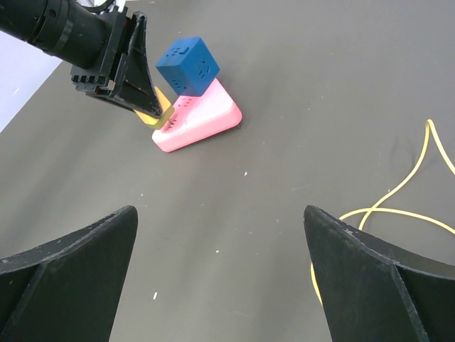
Prompt: Rejecting the object shown higher in the frame, which of the yellow plug or the blue block at (188,67) would be chosen?
Response: the yellow plug

Prompt: Relative to the gripper, which way, left or right in the camera view, is the yellow plug's sideways misalignment?
Response: left

Prompt: To find the yellow plug in a copy of this photo rotated 180 degrees, should you look on the right or left?
Response: right

